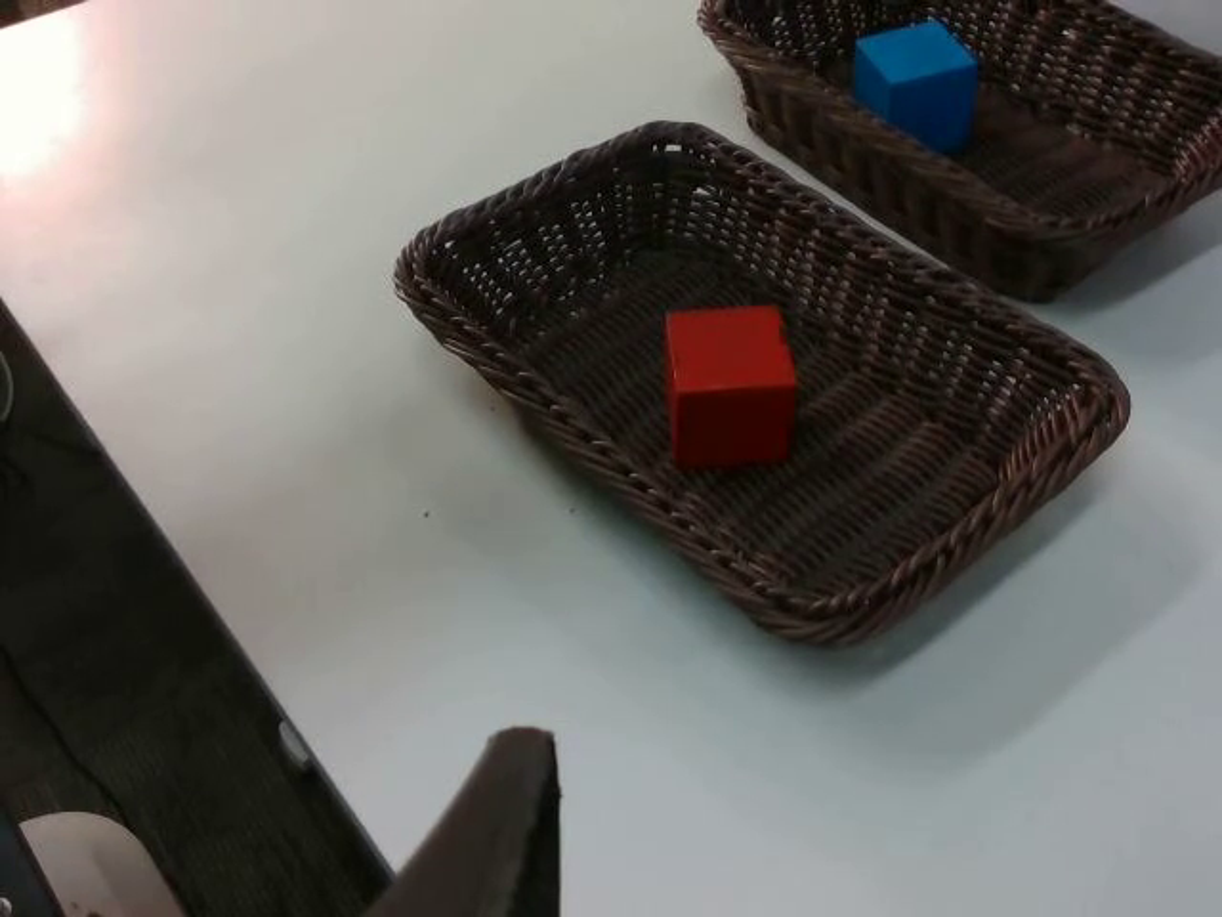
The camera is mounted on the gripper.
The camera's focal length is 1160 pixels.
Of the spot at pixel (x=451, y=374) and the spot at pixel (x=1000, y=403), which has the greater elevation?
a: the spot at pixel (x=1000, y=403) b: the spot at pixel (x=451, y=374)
a
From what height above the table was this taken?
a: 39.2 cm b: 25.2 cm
a
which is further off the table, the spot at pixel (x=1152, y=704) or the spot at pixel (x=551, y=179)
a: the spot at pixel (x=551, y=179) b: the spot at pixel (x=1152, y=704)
a
